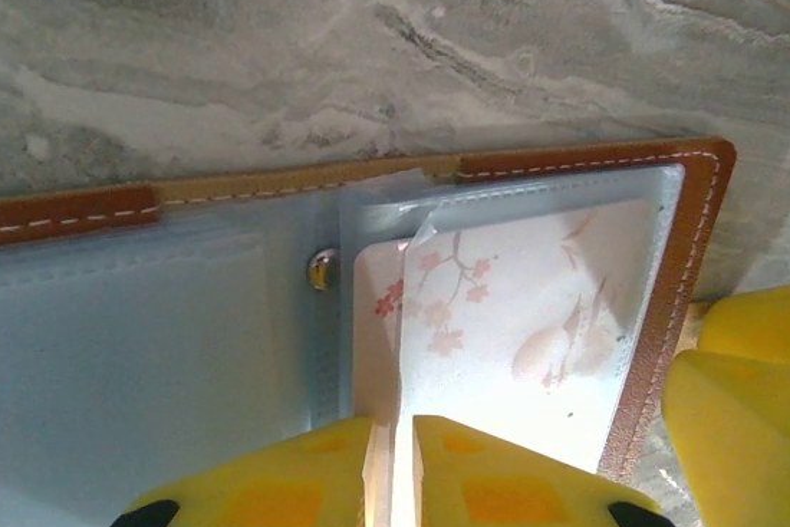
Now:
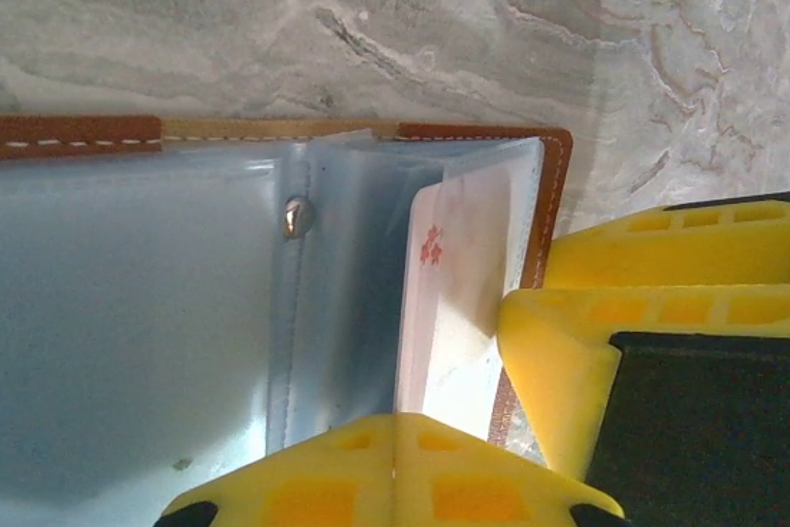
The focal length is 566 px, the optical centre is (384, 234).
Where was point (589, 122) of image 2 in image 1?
[763, 141]
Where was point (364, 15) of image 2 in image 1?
[438, 11]
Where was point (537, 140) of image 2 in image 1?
[672, 167]
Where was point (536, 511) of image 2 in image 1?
on the gripper
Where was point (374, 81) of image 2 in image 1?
[449, 88]
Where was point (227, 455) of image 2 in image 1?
hidden
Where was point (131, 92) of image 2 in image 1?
[156, 100]
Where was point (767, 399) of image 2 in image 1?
out of view
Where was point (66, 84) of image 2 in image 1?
[87, 91]
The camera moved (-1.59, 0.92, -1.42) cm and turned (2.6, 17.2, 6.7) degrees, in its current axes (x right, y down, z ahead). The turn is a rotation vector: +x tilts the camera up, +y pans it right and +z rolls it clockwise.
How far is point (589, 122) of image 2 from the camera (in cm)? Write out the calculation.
In image 1: (763, 141)
Lens distortion: small
Corrected for the turn = (763, 141) rotated by (-2.6, -17.2, -6.7) degrees = (542, 149)
Shift in x = 542 - 589 = -47 px
Pixels from centre = 542 - 384 = 158 px
Depth = (focal length * move right - pixels from centre * move ahead) / shift = (566 * (-1.59) - 158 * (-1.42)) / (-47) = (-899.94 - (-224.36)) / (-47) = -675.58 / (-47) = 14.4 cm
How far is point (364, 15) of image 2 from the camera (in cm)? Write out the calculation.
In image 1: (438, 11)
Lens distortion: small
Corrected for the turn = (438, 11) rotated by (-2.6, -17.2, -6.7) degrees = (242, 41)
Shift in x = 242 - 364 = -122 px
Pixels from centre = 242 - 384 = -142 px
Depth = (focal length * move right - pixels from centre * move ahead) / shift = (566 * (-1.59) - (-142) * (-1.42)) / (-122) = (-899.94 - 201.64) / (-122) = -1101.58 / (-122) = 9.0 cm
